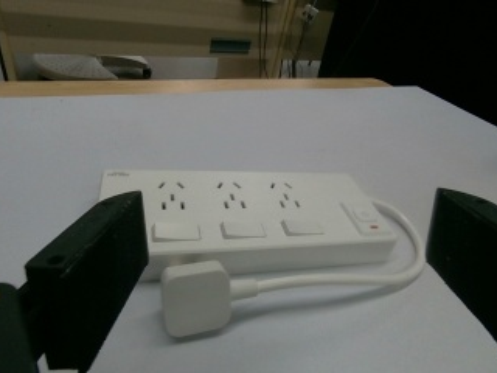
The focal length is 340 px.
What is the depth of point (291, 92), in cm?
53.5
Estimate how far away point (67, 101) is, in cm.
37.3
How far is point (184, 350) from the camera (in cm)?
18.1
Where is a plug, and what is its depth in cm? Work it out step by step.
Location: (194, 297)
Endpoints: (164, 304), (256, 288)
Size in pixels = √((256 - 164)² + (304 - 288)²) = 93 px
True size ≈ 5.2 cm
Distance from the camera = focal length × true size / size in pixels = 340 × 5.2 / 93 = 19.0 cm
